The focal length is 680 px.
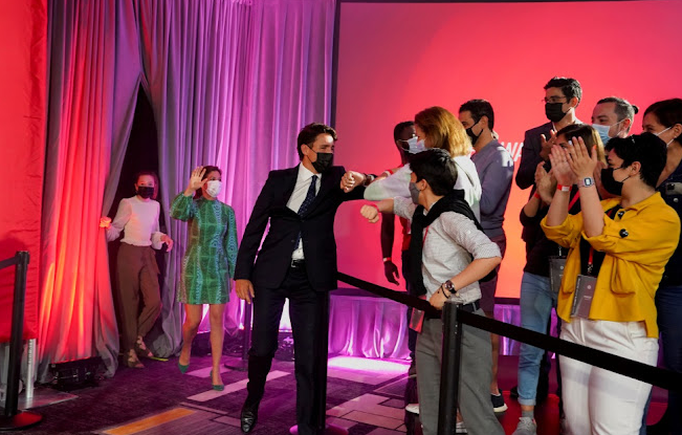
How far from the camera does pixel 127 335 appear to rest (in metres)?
5.54

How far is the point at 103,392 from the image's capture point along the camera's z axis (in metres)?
4.64

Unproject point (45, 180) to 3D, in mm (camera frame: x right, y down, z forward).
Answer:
(-2109, -262, 4773)

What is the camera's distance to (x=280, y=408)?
4.45 m

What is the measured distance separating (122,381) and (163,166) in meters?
1.93

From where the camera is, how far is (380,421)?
427 centimetres

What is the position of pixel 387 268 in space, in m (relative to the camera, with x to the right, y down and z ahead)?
(0.31, 0.35, 4.57)

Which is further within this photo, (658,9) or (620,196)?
(658,9)

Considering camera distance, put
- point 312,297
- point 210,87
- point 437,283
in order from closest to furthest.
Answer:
point 437,283 → point 312,297 → point 210,87

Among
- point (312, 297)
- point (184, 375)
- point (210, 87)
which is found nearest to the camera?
point (312, 297)

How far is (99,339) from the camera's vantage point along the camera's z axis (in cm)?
525

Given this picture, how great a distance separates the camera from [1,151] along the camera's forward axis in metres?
4.32

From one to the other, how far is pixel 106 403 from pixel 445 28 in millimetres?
4237

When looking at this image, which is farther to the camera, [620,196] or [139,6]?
[139,6]

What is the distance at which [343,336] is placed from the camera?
6442 mm

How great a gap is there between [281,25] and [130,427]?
4173 mm

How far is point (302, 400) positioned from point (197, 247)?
1.91m

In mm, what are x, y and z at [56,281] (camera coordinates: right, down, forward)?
(-2112, 473, 4953)

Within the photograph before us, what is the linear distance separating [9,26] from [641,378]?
4.23 metres

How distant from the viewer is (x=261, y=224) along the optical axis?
3.68 metres

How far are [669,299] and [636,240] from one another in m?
0.71

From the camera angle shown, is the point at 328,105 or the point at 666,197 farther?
the point at 328,105

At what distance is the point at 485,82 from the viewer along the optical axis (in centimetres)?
605
